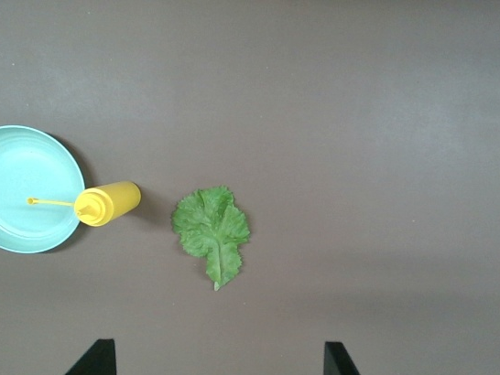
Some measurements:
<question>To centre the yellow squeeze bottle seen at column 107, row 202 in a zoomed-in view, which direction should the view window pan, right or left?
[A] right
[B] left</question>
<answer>[B]</answer>
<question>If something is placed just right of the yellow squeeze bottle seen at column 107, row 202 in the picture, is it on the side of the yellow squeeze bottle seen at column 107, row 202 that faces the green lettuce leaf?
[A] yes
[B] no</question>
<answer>[A]</answer>
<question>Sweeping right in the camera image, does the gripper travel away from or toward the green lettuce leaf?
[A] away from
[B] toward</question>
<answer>[A]</answer>
